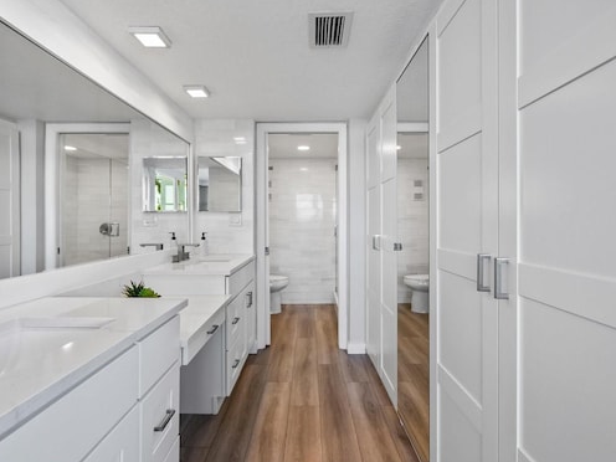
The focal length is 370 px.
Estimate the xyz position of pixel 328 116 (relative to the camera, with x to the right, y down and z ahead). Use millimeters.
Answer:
(196, -1099, 3534)

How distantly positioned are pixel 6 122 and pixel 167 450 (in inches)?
54.6

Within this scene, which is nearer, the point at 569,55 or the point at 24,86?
the point at 569,55

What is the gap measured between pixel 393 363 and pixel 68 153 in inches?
89.6

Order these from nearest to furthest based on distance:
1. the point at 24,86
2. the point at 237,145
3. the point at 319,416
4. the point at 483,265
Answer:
the point at 483,265 → the point at 24,86 → the point at 319,416 → the point at 237,145

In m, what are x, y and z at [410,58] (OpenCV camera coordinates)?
(0.58, -0.98, 2.10)

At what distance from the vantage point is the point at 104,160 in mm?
2100

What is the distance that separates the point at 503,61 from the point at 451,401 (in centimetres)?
128

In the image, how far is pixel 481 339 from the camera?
1.26 metres

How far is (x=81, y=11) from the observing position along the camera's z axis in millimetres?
1716

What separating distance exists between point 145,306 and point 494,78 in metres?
1.47

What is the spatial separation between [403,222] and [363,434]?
130 cm

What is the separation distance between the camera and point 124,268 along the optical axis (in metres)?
2.39

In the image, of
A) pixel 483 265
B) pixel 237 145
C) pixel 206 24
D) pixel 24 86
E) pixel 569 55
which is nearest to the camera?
pixel 569 55

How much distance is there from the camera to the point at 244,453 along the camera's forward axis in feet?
6.80

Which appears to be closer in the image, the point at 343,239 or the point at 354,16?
the point at 354,16

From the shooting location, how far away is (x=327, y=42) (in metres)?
2.01

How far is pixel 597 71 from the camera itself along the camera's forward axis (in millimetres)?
739

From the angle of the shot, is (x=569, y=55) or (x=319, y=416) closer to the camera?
(x=569, y=55)

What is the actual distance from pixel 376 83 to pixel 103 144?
1846 millimetres

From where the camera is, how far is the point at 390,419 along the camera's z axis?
2.46m

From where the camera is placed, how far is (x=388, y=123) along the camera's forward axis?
8.62 feet

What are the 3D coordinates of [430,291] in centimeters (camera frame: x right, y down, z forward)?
(58, 29, 179)
